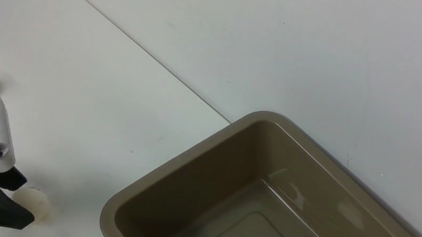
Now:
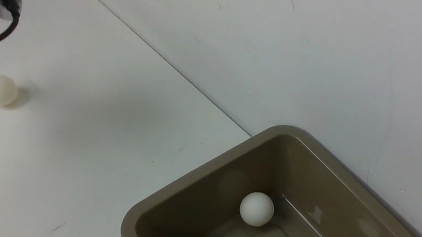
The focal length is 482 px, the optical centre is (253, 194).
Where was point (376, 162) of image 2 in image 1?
[355, 146]
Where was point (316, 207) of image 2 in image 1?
[298, 194]
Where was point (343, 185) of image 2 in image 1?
[323, 169]
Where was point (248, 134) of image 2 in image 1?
[227, 120]
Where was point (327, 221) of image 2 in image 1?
[309, 206]
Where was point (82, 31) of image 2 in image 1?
[55, 20]
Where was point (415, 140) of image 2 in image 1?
[393, 122]
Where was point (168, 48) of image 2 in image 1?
[143, 36]
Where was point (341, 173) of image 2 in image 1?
[321, 158]
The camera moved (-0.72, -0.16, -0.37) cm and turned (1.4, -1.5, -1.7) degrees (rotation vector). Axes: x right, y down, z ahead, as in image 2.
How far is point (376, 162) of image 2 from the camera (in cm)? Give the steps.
Match in image 1: (355, 146)
Lens distortion: small
With the camera's turn undone = (355, 146) rotated by (-1.4, 1.5, 1.7) degrees = (369, 161)
Shift in x = 369 - 376 = -7 px, too small to triangulate
Depth by eye ≈ 48.3 cm
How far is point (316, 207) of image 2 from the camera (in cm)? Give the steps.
Match in image 1: (298, 194)
Lens distortion: small
With the camera's turn undone = (298, 194) rotated by (-1.4, 1.5, 1.7) degrees = (311, 207)
Shift in x = 311 - 316 = -5 px, too small to triangulate
Depth by eye ≈ 56.4 cm
